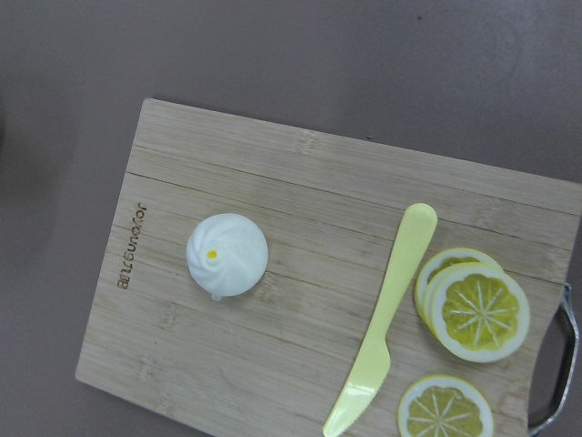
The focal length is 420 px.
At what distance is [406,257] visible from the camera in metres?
0.283

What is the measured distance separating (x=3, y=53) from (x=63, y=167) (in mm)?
139

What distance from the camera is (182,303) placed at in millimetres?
328

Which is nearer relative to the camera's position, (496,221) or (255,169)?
(496,221)

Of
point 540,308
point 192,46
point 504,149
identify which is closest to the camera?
point 540,308

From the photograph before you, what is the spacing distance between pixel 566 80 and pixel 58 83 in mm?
417

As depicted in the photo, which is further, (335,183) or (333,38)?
(333,38)

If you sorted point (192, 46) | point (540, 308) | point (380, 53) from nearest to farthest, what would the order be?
point (540, 308), point (380, 53), point (192, 46)

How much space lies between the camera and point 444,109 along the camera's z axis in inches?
11.94

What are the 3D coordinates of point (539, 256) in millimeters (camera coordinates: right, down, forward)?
(158, 25, 268)

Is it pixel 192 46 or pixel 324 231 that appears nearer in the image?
pixel 324 231

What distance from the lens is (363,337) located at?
11.51 inches

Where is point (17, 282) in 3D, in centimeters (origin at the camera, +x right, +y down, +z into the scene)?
(-25.2, 6.0, 38.6)

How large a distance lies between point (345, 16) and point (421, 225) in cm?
17.3

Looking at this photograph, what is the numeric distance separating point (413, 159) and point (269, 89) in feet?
0.420

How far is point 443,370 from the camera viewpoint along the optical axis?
279mm

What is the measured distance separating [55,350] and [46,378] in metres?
0.026

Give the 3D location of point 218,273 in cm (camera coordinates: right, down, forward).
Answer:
(-5.0, 3.8, 28.6)

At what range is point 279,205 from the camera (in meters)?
0.314

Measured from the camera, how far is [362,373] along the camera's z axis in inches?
11.35

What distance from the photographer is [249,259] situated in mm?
288

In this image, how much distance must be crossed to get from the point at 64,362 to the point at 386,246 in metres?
0.296

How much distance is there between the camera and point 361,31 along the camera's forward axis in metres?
0.322
